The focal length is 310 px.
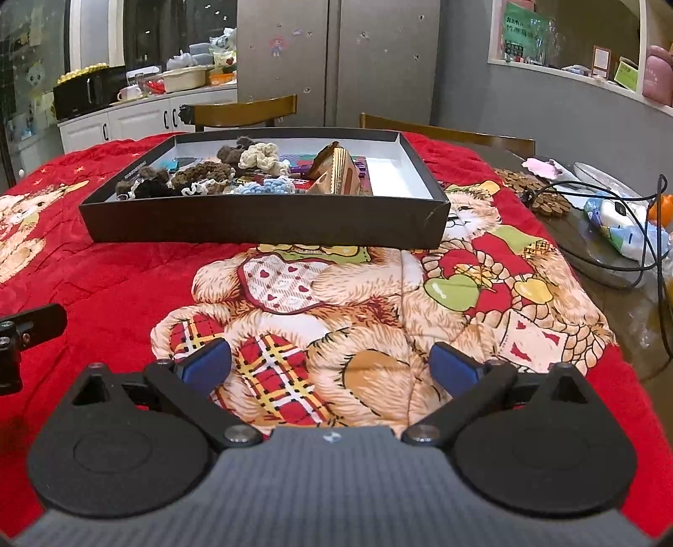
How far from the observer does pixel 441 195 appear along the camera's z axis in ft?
0.754

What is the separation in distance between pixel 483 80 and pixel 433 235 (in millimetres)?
1191

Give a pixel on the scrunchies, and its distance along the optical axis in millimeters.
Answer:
(259, 159), 302 millimeters

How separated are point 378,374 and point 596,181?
574mm

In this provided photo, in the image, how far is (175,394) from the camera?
69 millimetres

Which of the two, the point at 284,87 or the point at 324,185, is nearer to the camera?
the point at 324,185

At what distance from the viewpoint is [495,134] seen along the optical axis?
39.83 inches

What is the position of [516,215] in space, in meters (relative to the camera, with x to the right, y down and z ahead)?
(0.185, -0.054, 0.276)

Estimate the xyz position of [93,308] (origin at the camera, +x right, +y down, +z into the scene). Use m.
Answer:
(-0.168, 0.028, 0.171)

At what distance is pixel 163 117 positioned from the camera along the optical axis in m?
1.499

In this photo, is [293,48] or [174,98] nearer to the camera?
[293,48]

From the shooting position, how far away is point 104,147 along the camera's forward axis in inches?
18.76

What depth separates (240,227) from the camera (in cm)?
22.8

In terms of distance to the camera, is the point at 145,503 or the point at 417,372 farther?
the point at 417,372

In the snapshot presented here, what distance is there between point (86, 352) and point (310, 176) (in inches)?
10.11

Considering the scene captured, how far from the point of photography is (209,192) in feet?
0.855

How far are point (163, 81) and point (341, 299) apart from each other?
2.023m

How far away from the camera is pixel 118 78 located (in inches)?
56.95

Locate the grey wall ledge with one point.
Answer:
(589, 80)

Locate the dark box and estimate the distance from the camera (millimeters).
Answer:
[261, 223], 225 millimeters
